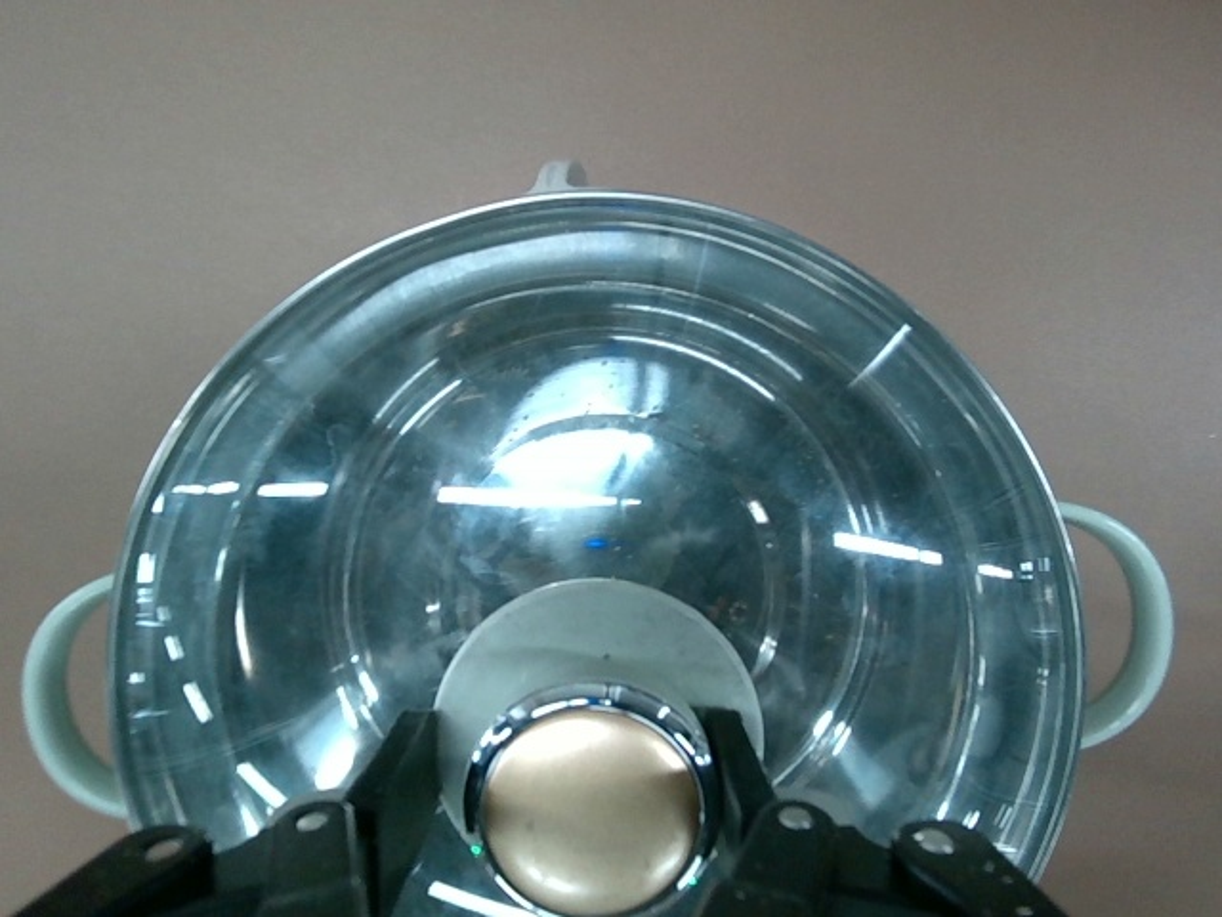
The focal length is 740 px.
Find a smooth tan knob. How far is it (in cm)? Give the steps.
Location: (585, 801)
Endpoints: (512, 884), (670, 739)
Size in the image = sqrt((670 - 512)^2 + (884 - 739)^2) = 214 px
True size ≈ 3.9 cm
Depth = focal length * true size / size in the image = 740 * 3.9 / 214 = 13.5 cm
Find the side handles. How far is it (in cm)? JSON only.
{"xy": [1152, 621], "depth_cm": 20.1}
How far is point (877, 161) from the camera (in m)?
0.311
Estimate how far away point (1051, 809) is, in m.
0.175
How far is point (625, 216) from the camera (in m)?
0.164
